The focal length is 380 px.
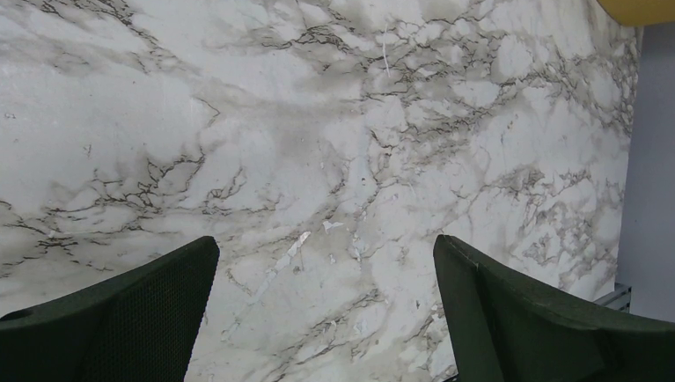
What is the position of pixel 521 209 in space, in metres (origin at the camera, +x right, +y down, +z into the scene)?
(0.214, 0.021, 0.439)

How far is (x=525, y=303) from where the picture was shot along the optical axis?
81 mm

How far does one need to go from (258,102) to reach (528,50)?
0.329 metres

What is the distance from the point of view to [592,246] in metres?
0.583

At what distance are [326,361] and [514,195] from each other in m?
0.280

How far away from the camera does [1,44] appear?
0.543 ft

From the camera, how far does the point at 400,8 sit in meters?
0.298

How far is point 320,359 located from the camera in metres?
0.286

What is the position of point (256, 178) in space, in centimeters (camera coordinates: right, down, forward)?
(-5.1, -0.8, 24.1)

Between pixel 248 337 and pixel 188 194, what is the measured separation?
0.335 ft

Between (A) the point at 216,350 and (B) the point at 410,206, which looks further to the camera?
(B) the point at 410,206

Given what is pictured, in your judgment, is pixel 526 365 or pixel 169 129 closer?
pixel 526 365

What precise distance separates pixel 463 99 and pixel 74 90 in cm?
30.1

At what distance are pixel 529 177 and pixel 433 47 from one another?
0.215m

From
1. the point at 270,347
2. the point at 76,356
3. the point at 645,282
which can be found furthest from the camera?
the point at 645,282

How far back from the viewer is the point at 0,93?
167 mm

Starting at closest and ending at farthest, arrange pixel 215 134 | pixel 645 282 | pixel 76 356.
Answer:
pixel 76 356 → pixel 215 134 → pixel 645 282

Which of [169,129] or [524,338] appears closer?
[524,338]

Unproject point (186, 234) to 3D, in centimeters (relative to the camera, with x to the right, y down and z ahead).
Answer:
(-8.7, 2.5, 21.9)

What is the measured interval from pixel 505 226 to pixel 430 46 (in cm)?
22.0

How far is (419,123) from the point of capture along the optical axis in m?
0.323

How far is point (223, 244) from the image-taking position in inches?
9.17

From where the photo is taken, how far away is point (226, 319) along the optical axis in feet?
0.782
